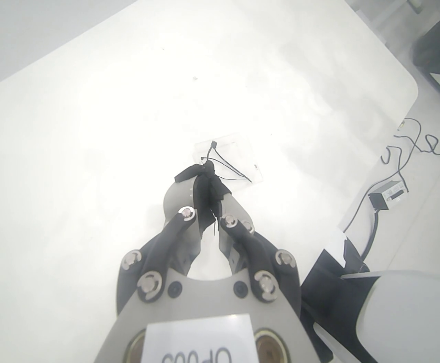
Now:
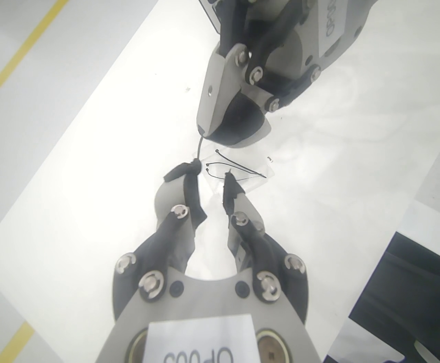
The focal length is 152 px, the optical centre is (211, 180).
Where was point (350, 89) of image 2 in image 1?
[321, 128]
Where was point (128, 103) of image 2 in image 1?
[125, 68]
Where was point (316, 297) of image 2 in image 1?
hidden
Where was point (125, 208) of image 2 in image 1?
[99, 185]
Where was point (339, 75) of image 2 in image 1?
[316, 114]
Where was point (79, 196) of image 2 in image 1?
[33, 159]
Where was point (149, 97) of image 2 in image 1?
[151, 71]
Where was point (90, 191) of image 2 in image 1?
[52, 156]
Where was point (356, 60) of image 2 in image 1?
[328, 107]
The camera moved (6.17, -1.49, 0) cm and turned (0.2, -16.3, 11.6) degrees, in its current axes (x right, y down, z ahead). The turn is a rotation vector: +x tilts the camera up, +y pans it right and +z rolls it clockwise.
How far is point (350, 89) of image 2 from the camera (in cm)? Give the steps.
In image 1: (321, 128)
Lens distortion: small
Without the rotation = (321, 128) rotated by (-0.2, 16.3, -11.6) degrees = (387, 80)
Shift in x = 387 - 350 = 37 px
Pixels from centre = 387 - 211 = 176 px
Depth = (focal length * move right - pixels from centre * move ahead) / shift = (152 * 6.17 - 176 * 0) / 37 = (937.84 - 0) / 37 = 937.84 / 37 = 25.3 cm
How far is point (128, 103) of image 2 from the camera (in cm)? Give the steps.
In image 1: (125, 68)
Lens distortion: small
Without the rotation = (125, 68) rotated by (-0.2, 16.3, -11.6) degrees = (158, 95)
Shift in x = 158 - 128 = 30 px
Pixels from centre = 158 - 211 = -53 px
Depth = (focal length * move right - pixels from centre * move ahead) / shift = (152 * 6.17 - (-53) * 0) / 30 = (937.84 - 0) / 30 = 937.84 / 30 = 31.3 cm
